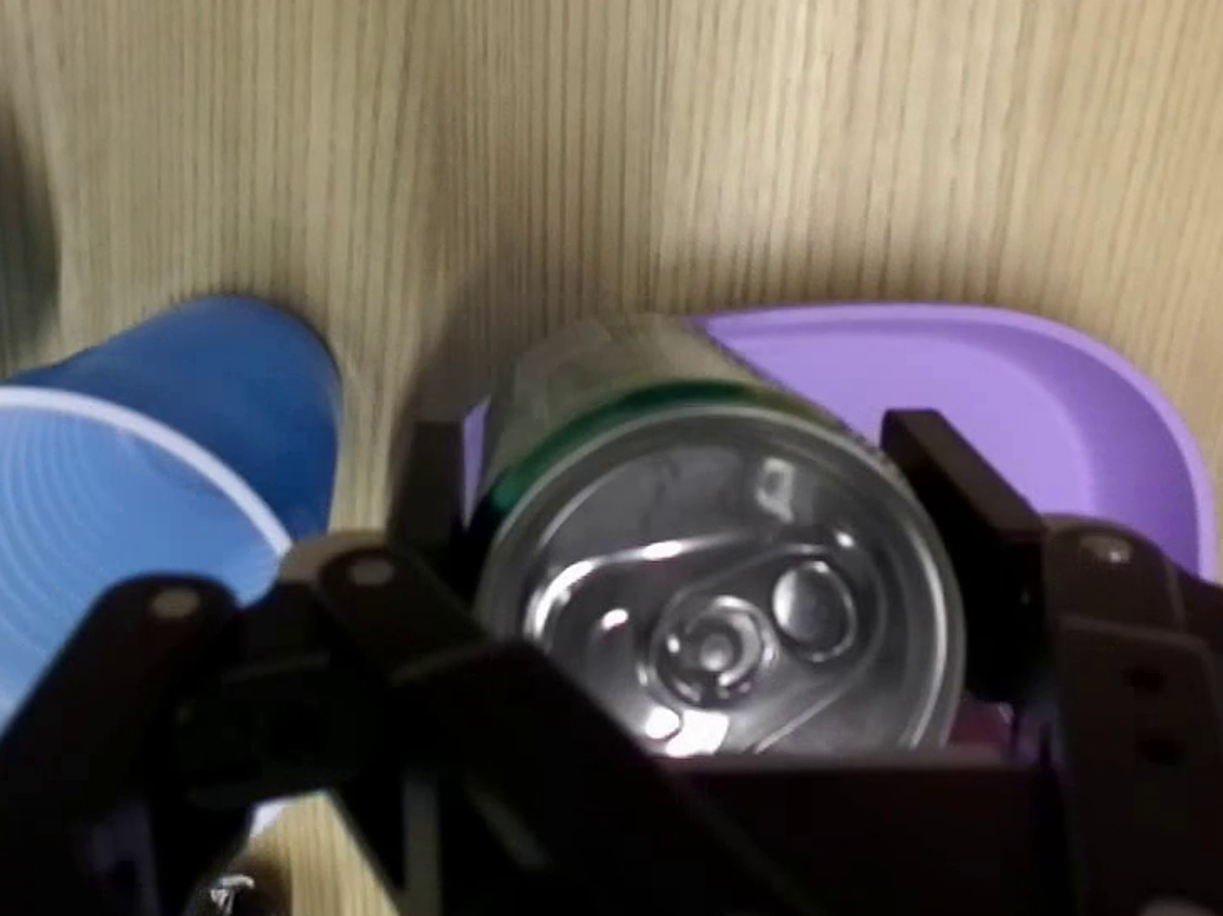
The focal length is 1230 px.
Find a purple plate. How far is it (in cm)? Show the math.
Location: (992, 389)
Opposite edges: (780, 307), (1208, 481)
Size in pixels = √((1208 - 780)² + (481 - 307)²) = 462 px
True size ≈ 9.9 cm
Distance from the camera = focal length · true size / size in pixels = 1230 · 9.9 / 462 = 26.4 cm
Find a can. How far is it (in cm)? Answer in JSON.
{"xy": [722, 583], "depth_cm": 14.4}
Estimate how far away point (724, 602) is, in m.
0.14
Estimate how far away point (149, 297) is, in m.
0.30
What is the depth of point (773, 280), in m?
0.29
